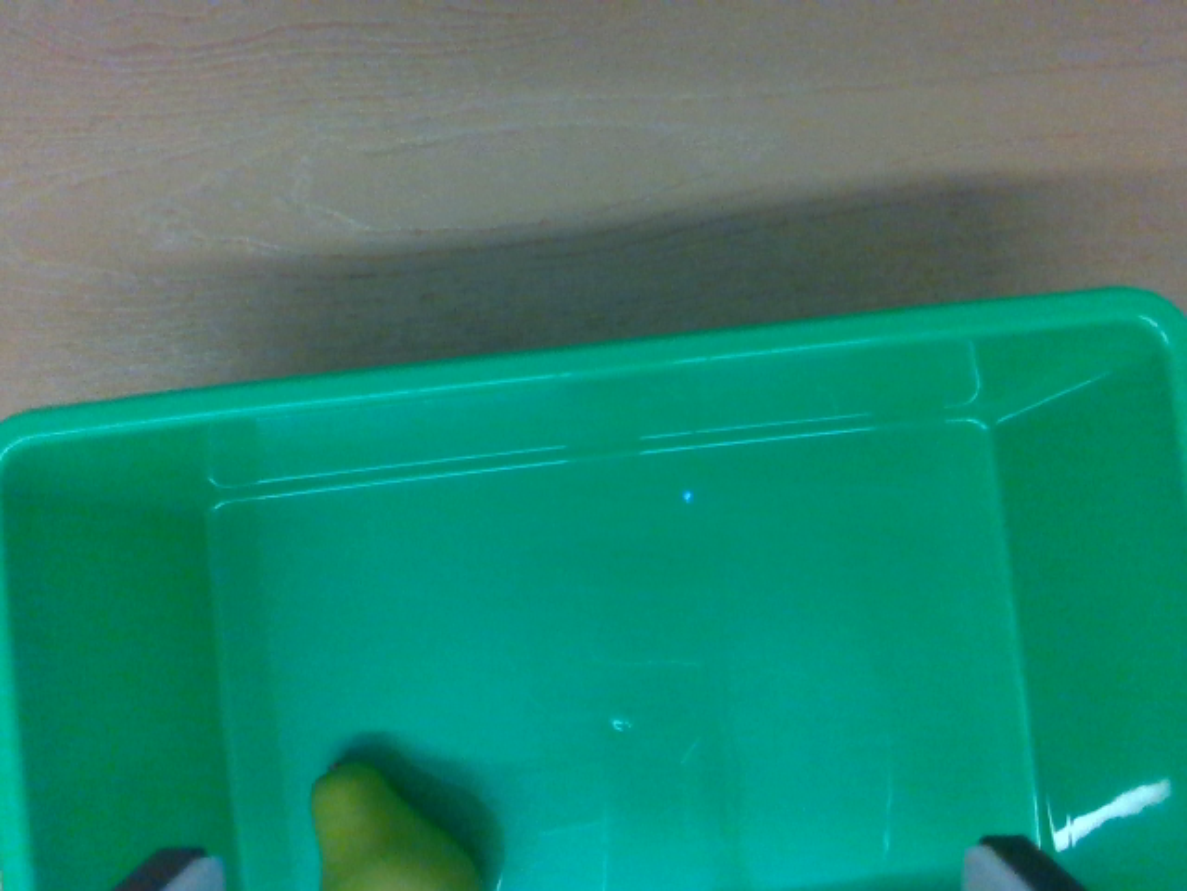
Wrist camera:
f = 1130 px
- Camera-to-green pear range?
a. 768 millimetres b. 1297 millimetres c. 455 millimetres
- c
